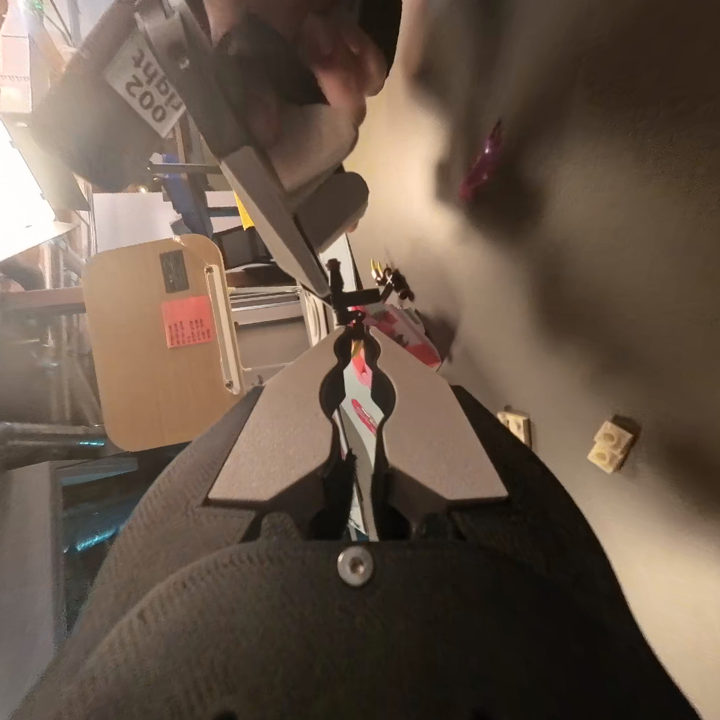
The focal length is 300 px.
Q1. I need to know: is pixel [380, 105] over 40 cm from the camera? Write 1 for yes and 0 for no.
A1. 0

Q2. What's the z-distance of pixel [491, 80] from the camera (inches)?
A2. It's 4.8 in away.

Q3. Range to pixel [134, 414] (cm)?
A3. Roughly 49.9 cm.

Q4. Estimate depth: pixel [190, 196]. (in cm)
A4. Depth: 204.4 cm.

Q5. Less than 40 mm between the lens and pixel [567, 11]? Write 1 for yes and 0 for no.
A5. 0

